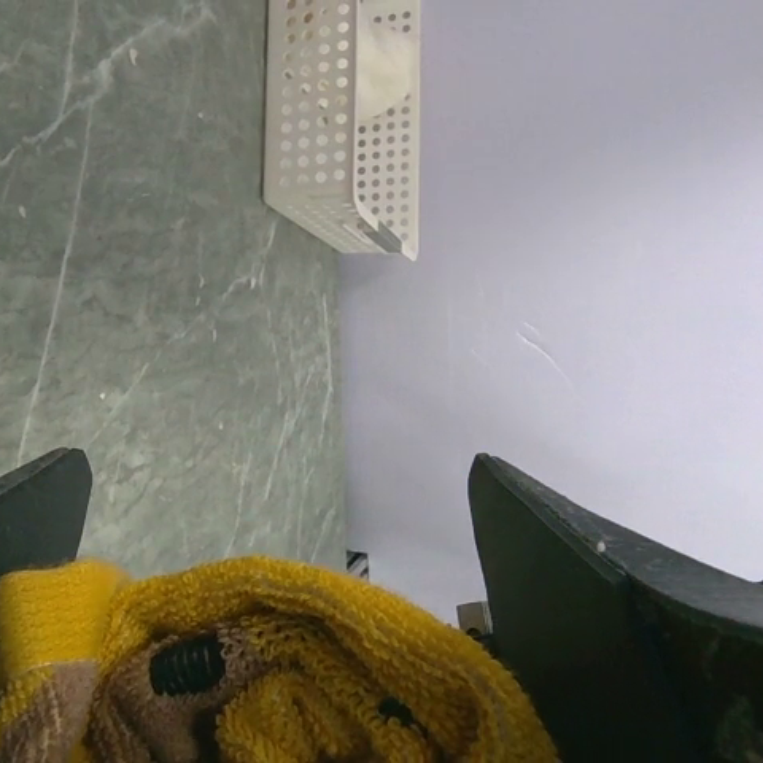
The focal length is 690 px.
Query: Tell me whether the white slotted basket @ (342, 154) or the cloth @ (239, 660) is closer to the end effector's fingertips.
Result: The cloth.
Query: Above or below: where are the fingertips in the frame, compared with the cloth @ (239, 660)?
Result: Above.
